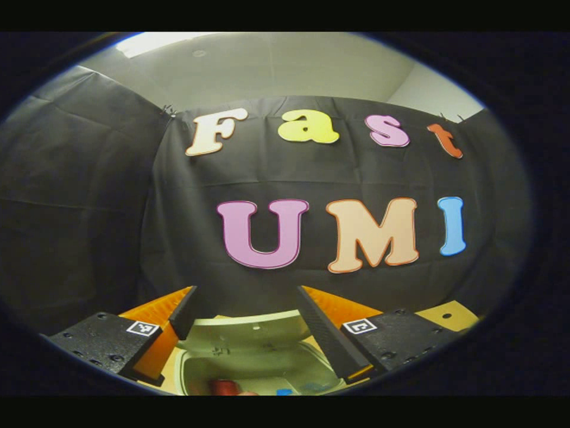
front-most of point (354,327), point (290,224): Point (354,327).
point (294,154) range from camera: 698 millimetres.
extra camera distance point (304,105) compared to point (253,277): 173 millimetres.
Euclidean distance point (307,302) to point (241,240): 537 millimetres.
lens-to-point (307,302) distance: 122 millimetres.
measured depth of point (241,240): 632 millimetres.
